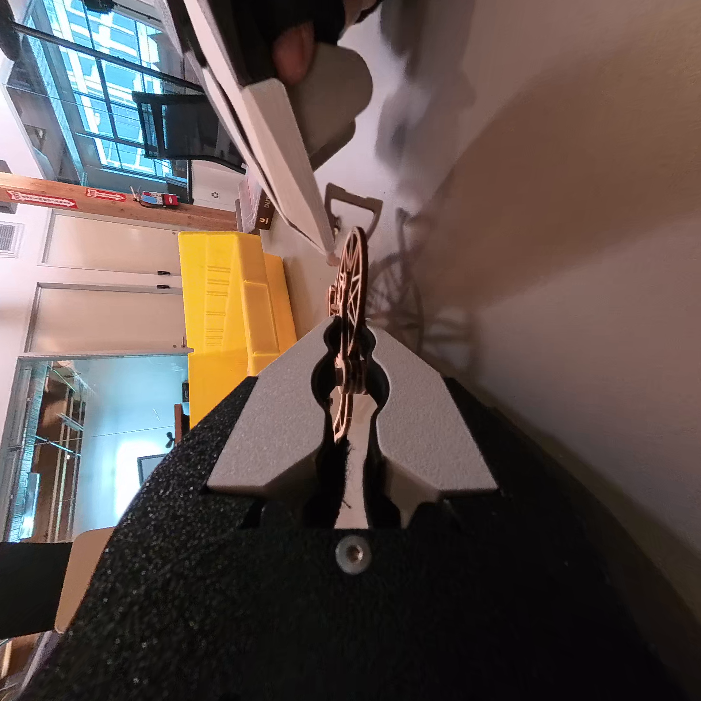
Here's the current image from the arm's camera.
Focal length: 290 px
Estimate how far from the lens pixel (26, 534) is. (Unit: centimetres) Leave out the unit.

295

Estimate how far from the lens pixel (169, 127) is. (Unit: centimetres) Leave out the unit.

159

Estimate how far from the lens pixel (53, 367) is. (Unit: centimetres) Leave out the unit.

331

